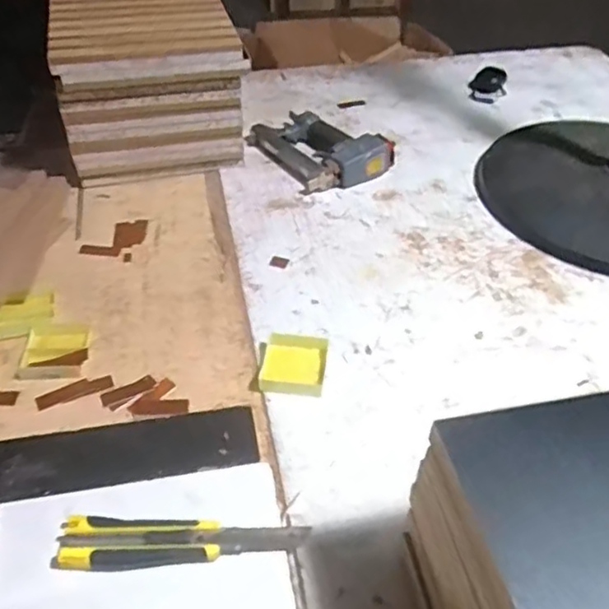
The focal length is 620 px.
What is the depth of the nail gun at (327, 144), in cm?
94.0
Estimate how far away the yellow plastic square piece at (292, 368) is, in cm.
65.1
